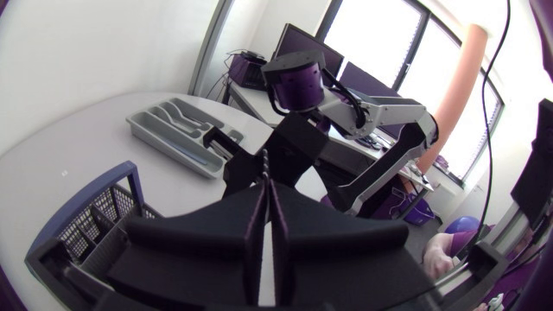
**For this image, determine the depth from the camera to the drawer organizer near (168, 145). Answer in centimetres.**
49

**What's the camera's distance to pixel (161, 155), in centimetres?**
52

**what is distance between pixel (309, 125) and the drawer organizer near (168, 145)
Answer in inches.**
18

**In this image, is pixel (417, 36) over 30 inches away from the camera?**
Yes

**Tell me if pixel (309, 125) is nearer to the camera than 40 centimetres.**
Yes

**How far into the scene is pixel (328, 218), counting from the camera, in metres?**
0.05

